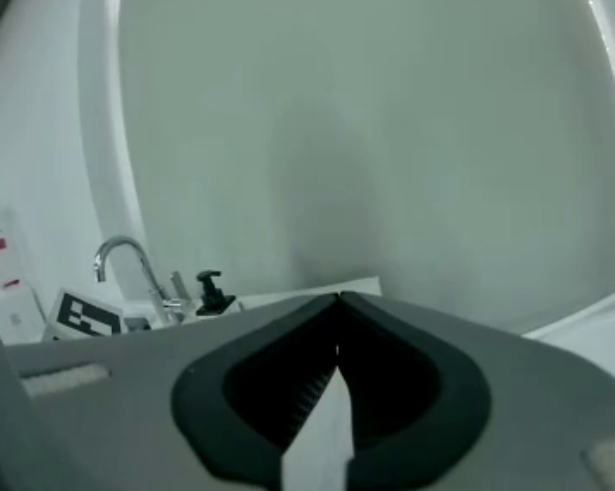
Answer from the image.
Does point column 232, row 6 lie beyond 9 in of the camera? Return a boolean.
true
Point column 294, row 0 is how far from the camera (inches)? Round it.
17 in
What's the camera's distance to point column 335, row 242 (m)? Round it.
0.60 m
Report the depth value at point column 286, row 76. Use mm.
511 mm
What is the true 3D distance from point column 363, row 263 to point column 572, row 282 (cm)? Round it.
50 cm
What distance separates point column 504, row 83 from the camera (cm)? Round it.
35 cm
